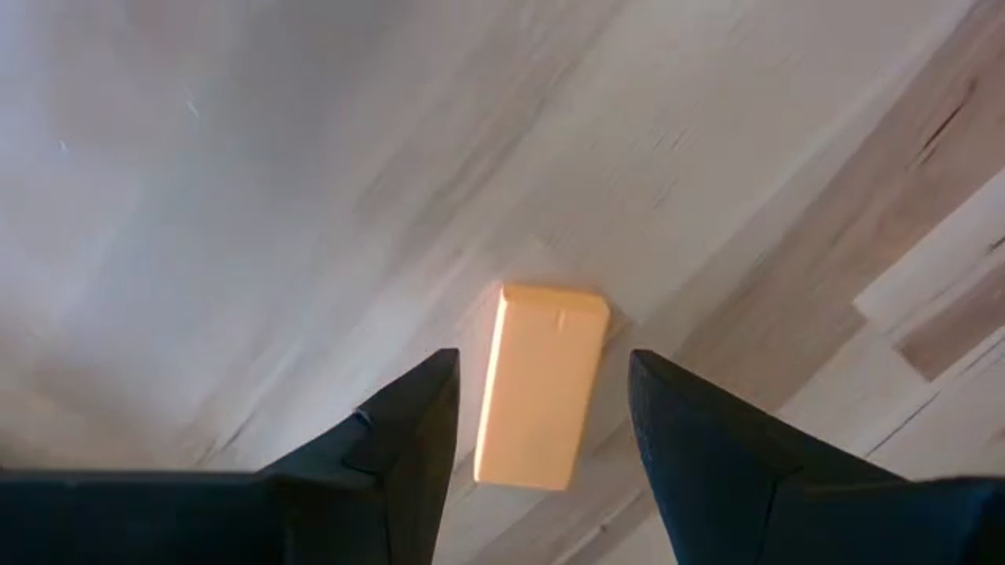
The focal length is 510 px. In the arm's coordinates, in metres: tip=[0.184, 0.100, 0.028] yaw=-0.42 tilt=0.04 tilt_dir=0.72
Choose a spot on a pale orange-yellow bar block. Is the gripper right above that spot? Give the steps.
Pale orange-yellow bar block: pixel (550, 319)
Spot straight below the gripper: (541, 323)
Offset right in the picture ≈ 0.002 m
Offset up in the picture ≈ 0.001 m
Picture right, in the arm's axes = (cos(yaw), sin(yaw)) = (cos(-0.42), sin(-0.42)) = (0.913, -0.408)
Picture up, in the arm's axes = (-sin(yaw), cos(yaw)) = (0.408, 0.913)
Move = offset right · picture right + offset up · picture up = 0.002 · (0.913, -0.408) + 0.001 · (0.408, 0.913) = (0.002, 0.000) m
Goal = tip + move = (0.184, 0.100) + (0.002, 0.000) = (0.186, 0.100) m
Length of the move = √(0.002² + 0.000²) = 0.002 m
Lined up (within 0.02 m)? 0.002 < 0.02, so yes
